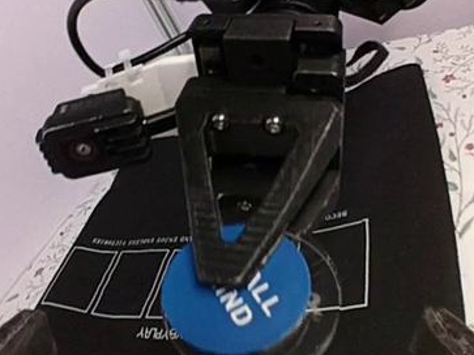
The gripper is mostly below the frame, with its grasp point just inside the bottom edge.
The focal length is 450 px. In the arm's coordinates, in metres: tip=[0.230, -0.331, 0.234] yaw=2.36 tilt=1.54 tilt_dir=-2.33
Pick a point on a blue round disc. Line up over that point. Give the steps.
Blue round disc: at (222, 321)
Where the gripper would land: below the picture
Gap right in the picture ≈ -0.014 m
Gap up in the picture ≈ 0.024 m
Picture right, in the arm's axes = (cos(yaw), sin(yaw)) = (cos(2.36), sin(2.36)) = (-0.710, 0.704)
Picture up, in the arm's axes = (-sin(yaw), cos(yaw)) = (-0.704, -0.710)
Move = gap right × picture right + gap up × picture up = -0.014 × (-0.710, 0.704) + 0.024 × (-0.704, -0.710) = (-0.007, -0.027) m
Goal = tip + move = (0.230, -0.331) + (-0.007, -0.027) = (0.223, -0.358) m
Length of the move = √((-0.007)² + (-0.027)²) = 0.028 m
Lined up before moving (within 0.02 m)? 0.028 ≥ 0.02, so no
